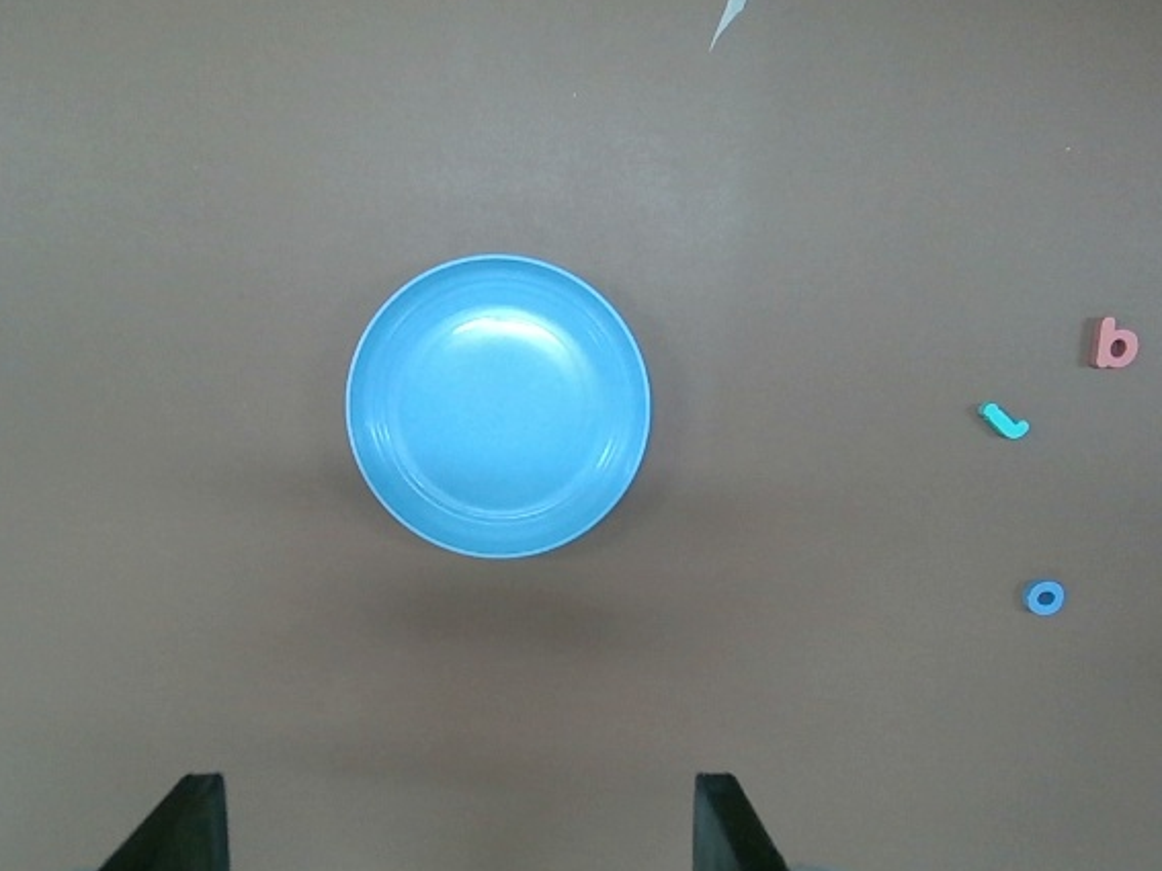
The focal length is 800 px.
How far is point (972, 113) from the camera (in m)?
0.491
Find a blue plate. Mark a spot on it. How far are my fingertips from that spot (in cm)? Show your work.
Where the fingertips would meet: at (462, 790), depth ≈ 16.4 cm
Blue plate: at (499, 398), depth ≈ 53.1 cm
Ahead = object depth − fingertip depth = 53.1 − 16.4 = 36.7 cm
Right of the fingertips ≈ 0.1 cm
Down from the fingertips ≈ -12.3 cm
Total distance = √(ahead² + right² + down²) = √(36.7² + 0.1² + (-12.3)²) = 38.7 cm
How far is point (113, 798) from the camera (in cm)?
61.1
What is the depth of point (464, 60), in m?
0.495
